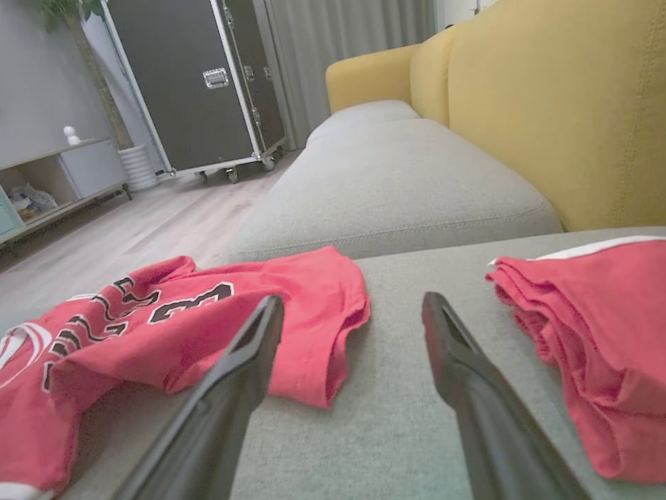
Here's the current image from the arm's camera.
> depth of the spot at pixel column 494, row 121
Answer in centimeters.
~83.2 cm.
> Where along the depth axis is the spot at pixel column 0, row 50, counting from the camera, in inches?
~89.9 in.
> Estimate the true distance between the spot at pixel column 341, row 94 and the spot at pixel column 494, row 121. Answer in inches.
~76.0 in.
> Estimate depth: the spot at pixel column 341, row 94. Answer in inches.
~100.6 in.
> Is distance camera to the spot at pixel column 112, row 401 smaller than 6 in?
No.
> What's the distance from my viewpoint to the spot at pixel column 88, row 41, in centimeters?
~278.0 cm.
